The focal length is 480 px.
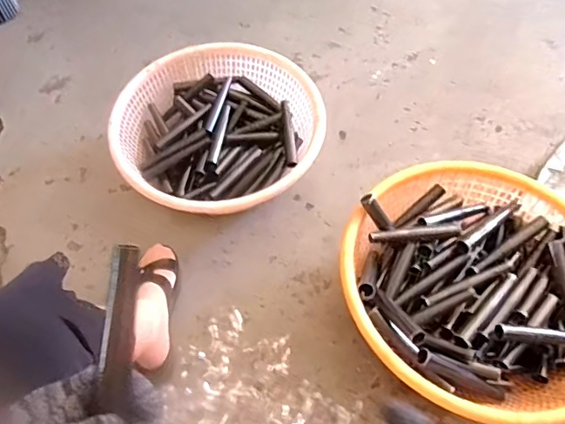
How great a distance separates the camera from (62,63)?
1141 mm

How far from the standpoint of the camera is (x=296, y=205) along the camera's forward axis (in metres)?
0.957

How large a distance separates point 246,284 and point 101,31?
766 mm

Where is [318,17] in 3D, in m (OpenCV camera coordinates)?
(0.089, -0.500, 1.231)

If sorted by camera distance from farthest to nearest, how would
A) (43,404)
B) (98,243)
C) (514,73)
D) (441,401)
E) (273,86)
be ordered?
(514,73), (273,86), (98,243), (441,401), (43,404)

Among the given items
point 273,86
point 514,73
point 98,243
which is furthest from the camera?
point 514,73

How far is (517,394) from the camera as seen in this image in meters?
0.759

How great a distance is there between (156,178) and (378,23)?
697 millimetres

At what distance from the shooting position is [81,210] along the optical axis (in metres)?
0.940

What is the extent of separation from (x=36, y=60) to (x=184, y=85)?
435 millimetres

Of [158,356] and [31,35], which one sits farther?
[31,35]

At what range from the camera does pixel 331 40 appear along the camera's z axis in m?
1.198

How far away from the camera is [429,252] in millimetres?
820

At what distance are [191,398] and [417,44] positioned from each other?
936 millimetres

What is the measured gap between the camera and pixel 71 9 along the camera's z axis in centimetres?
121.8

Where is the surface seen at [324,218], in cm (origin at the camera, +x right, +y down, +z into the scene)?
(7.7, 1.0, 94.2)

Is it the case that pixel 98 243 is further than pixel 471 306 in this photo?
Yes

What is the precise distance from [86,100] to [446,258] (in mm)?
833

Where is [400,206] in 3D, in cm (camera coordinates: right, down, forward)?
(20.0, -1.1, 86.6)

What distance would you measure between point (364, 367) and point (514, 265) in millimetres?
298

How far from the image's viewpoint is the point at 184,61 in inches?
39.32

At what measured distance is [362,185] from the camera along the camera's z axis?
0.970 meters

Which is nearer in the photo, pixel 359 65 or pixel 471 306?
pixel 471 306
